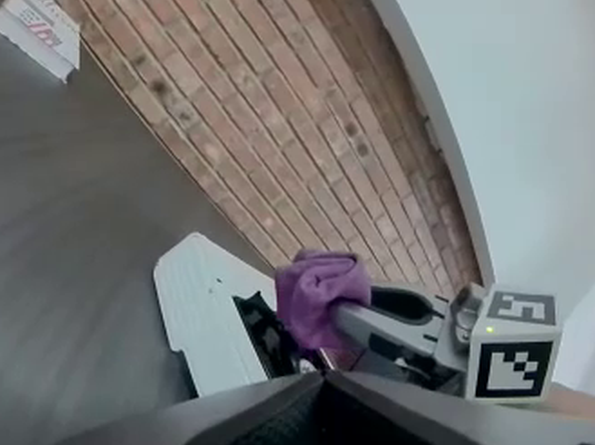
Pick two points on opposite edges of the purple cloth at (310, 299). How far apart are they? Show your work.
Actual size ≈ 8.6 cm
Edges: (277, 299), (369, 299)
Size in pixels = 369 − 277 = 92 px
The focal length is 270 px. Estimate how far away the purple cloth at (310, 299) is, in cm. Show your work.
Depth = focal length × actual size ÷ size in pixels = 270 × 8.6 ÷ 92 = 25.2 cm
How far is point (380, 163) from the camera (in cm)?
82.9
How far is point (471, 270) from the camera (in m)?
1.157
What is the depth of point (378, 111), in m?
0.759
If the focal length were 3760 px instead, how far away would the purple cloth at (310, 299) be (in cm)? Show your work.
Depth = focal length × actual size ÷ size in pixels = 3760 × 8.6 ÷ 92 = 351.5 cm
